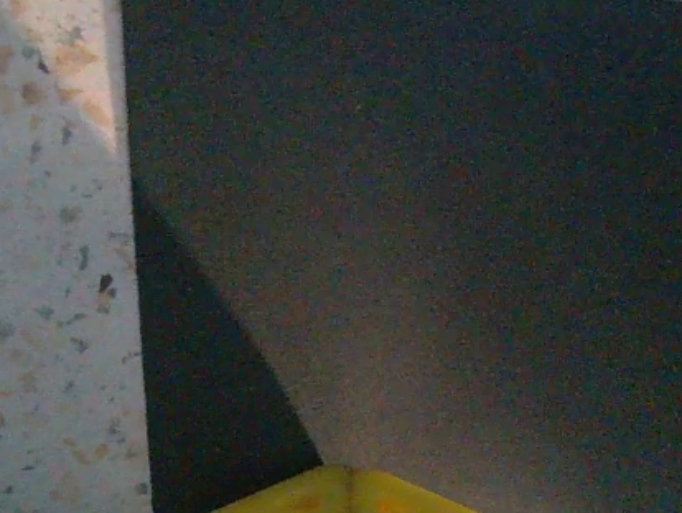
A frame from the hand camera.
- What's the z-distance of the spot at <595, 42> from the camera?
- 10.5 centimetres.
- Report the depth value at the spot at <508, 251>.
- 10.1 centimetres.
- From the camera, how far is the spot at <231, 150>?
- 8.6 centimetres.
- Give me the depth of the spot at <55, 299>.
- 7.9 centimetres.
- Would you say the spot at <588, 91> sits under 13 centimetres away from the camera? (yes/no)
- Yes.
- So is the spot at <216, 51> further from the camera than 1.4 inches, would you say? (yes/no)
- Yes.
